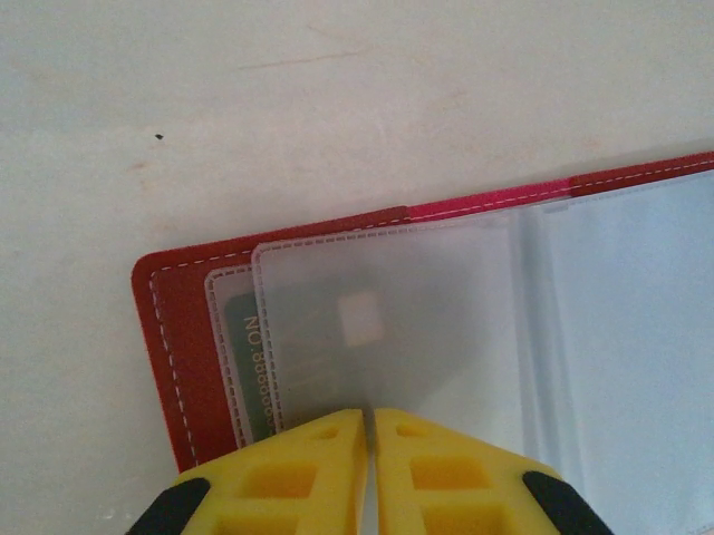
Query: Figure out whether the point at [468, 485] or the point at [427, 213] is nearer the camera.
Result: point at [468, 485]
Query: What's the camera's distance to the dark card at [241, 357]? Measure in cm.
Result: 9.2
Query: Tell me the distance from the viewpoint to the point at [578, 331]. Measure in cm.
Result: 11.2
